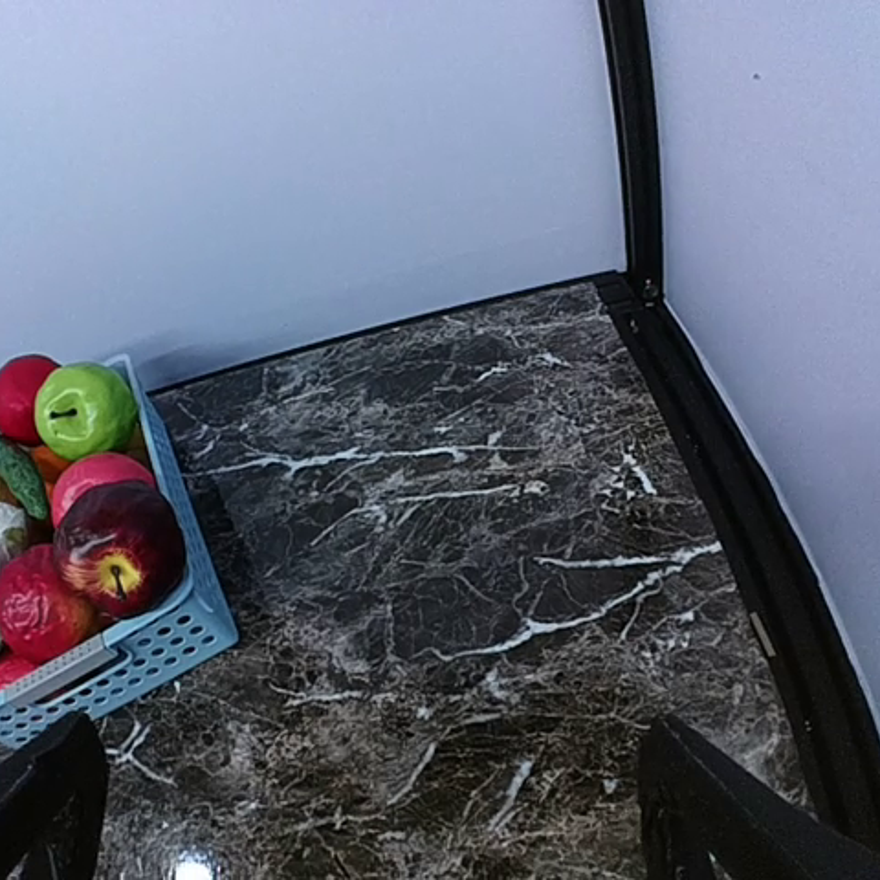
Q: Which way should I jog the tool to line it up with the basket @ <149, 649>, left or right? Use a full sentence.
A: In the photo, the basket @ <149, 649> is found to the left of the gripper.
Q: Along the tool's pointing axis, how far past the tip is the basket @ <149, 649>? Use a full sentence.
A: In the gripper's forward direction, the gap from the tips to the basket @ <149, 649> measures 20.2cm.
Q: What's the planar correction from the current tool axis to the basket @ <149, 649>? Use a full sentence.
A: Aligning the claw with the basket @ <149, 649> in gripper coordinates takes 13.6cm to the left and 18.0cm down.
